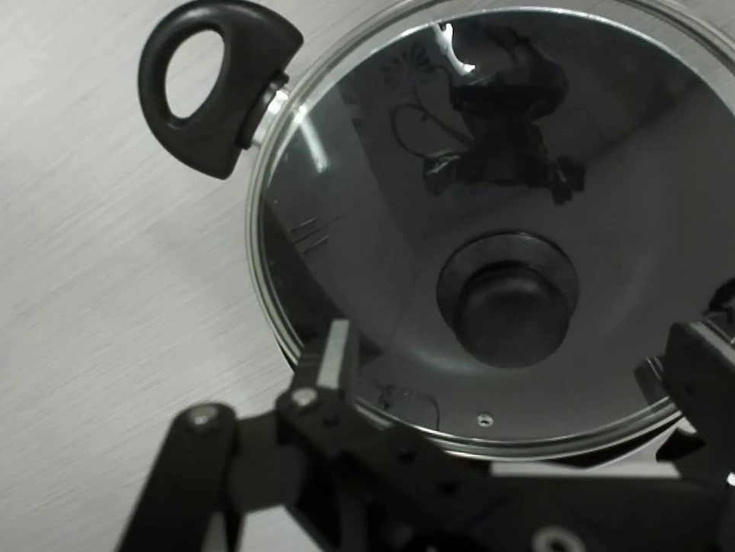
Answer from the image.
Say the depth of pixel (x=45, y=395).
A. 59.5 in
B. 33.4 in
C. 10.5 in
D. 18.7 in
D
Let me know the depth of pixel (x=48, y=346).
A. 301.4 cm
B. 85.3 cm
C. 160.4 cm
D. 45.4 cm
D
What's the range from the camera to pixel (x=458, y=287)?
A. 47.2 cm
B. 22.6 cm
B
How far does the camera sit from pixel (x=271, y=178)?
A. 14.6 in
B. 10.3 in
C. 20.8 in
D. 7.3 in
B
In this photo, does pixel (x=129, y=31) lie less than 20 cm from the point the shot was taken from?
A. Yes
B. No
B
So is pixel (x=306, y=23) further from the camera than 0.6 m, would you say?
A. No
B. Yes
A
